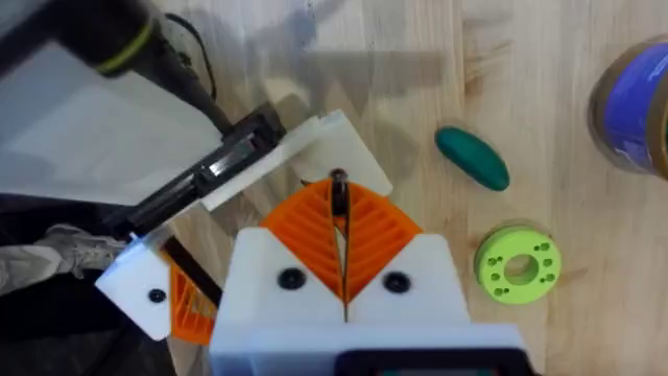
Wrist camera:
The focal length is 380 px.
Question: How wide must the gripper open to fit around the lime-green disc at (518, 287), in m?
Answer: 0.092

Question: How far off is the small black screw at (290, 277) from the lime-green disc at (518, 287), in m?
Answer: 0.359

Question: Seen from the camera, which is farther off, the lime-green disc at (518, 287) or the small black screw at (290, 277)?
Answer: lime-green disc

